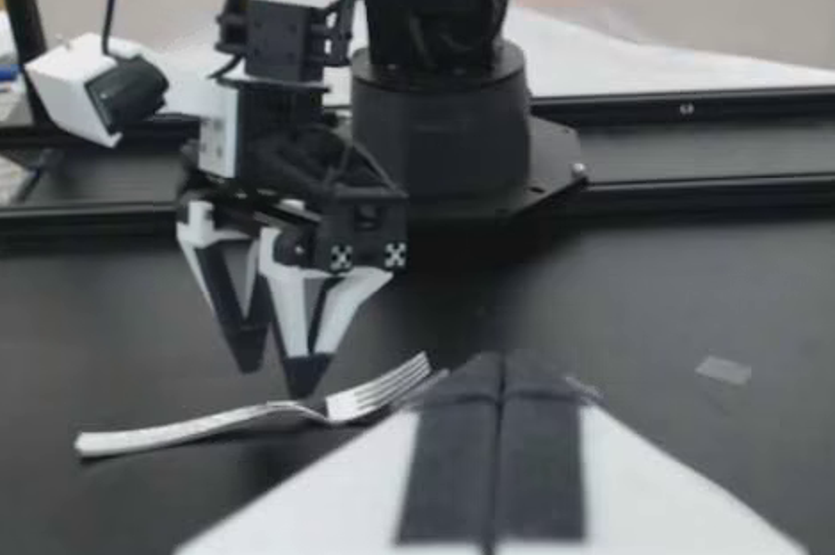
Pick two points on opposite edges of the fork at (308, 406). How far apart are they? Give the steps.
Physical size ~ 18.9 cm
Edges: (88, 458), (428, 378)
Apparent size = sqrt((428 - 88)**2 + (458 - 378)**2) = 349 px
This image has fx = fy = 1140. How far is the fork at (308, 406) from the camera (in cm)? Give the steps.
Depth = focal length * physical size / apparent size = 1140 * 18.9 / 349 = 61.7 cm
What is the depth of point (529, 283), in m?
0.749
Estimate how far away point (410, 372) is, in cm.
64.9
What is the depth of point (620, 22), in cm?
116.4
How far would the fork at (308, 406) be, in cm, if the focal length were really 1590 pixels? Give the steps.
Depth = focal length * physical size / apparent size = 1590 * 18.9 / 349 = 86.1 cm
